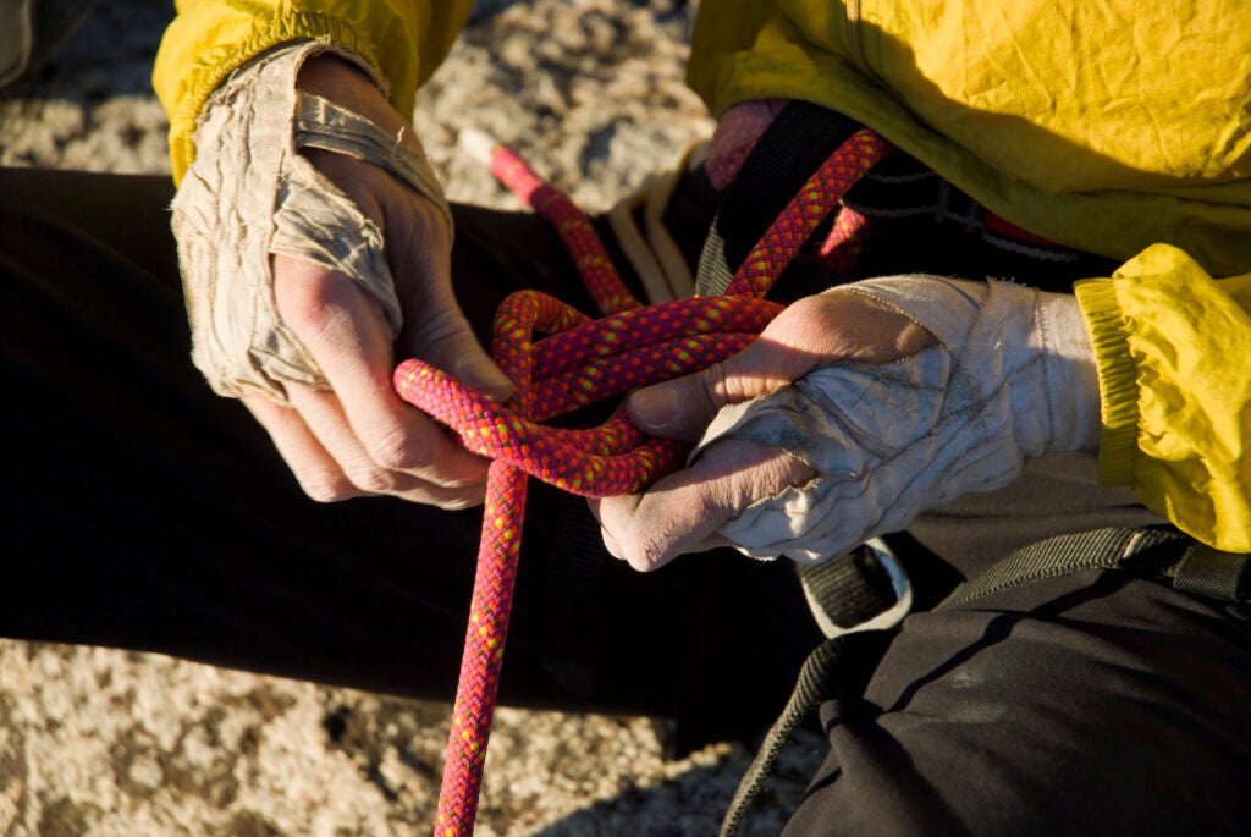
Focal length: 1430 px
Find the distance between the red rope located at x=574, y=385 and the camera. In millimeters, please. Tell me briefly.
Its depth is about 341 millimeters.

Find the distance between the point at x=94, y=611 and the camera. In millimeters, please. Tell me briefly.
Its depth is about 383 millimeters.

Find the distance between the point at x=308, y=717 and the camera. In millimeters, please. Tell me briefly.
Its depth is about 469 millimeters.

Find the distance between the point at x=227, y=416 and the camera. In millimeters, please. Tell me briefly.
Its depth is about 377 millimeters.

